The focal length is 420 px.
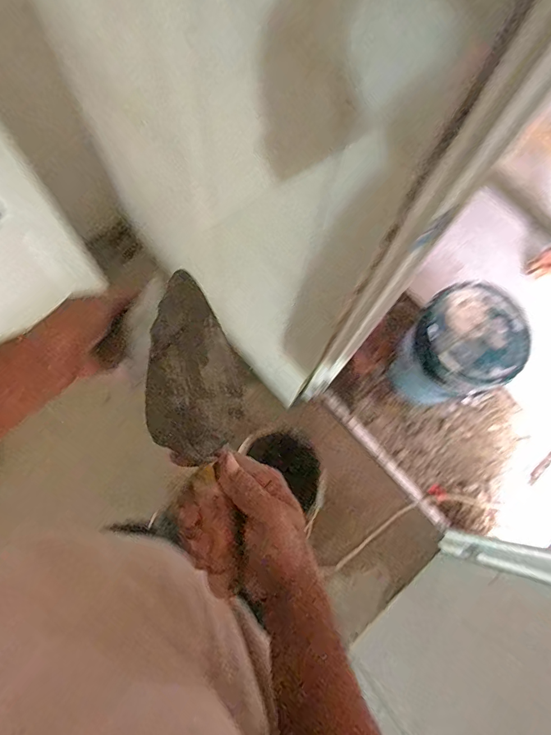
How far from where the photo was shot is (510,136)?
1.310 feet

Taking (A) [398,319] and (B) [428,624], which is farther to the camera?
(A) [398,319]

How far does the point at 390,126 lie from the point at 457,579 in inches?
43.43

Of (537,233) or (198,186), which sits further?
(537,233)

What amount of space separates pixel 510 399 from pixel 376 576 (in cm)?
72.1

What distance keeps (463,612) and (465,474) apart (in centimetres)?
46.6

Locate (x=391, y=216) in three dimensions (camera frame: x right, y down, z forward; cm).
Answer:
(14.3, -18.6, 52.1)

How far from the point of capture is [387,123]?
404 millimetres

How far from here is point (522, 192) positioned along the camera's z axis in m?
1.38

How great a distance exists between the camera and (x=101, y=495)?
42.7 centimetres

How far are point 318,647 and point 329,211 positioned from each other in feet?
1.60

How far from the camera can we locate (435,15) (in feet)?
1.01

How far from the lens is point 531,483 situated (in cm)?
136.8

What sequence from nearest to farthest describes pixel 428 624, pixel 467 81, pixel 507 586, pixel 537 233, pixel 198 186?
pixel 467 81
pixel 507 586
pixel 428 624
pixel 198 186
pixel 537 233

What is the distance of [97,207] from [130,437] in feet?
3.52

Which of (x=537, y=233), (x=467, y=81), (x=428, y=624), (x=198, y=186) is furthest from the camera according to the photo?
(x=537, y=233)

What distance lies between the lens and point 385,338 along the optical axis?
4.835ft

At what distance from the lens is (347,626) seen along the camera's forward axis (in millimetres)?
1237

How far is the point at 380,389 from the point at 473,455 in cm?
36.5

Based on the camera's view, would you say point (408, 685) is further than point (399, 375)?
No

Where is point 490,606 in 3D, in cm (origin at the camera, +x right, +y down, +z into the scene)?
(48.3, 53.7, 95.3)

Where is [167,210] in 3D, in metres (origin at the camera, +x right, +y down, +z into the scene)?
(-0.331, -0.480, 1.301)

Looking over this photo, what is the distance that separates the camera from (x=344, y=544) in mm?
1327
